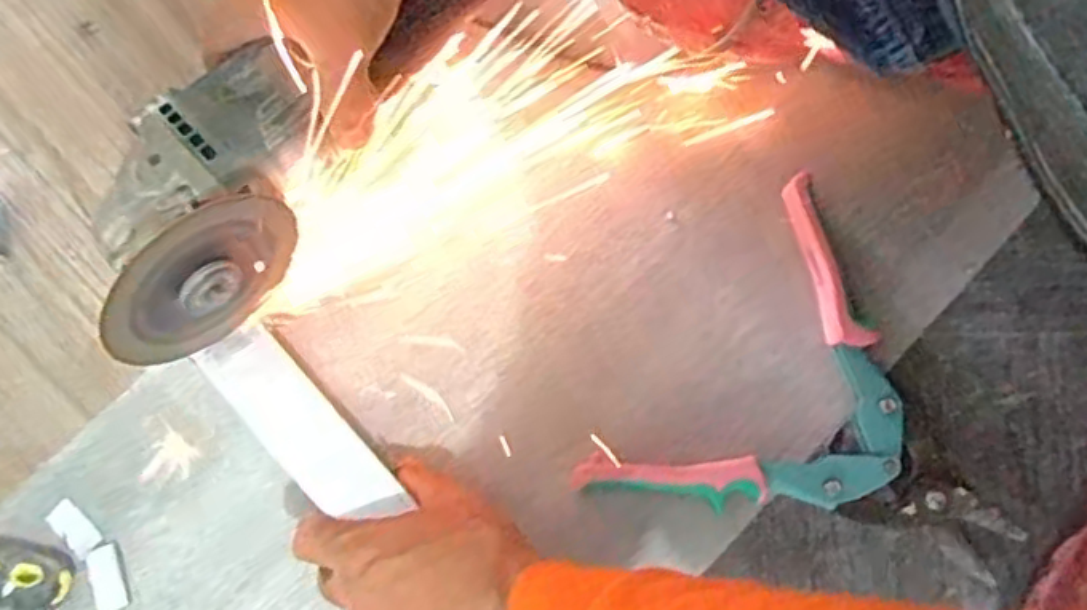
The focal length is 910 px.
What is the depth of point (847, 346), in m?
0.499
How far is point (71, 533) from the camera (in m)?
0.499
